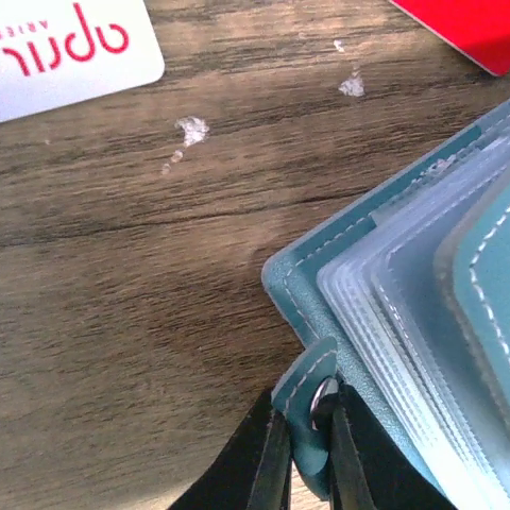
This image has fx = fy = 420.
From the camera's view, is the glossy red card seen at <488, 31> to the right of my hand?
Yes.
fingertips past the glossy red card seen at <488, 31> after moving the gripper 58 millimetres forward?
Yes.
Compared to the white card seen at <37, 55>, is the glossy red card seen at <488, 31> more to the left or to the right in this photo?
Right.
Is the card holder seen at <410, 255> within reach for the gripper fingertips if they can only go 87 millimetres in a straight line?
Yes.
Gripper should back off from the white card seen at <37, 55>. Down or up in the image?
Down.
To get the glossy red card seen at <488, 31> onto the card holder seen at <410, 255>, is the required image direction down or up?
Down.
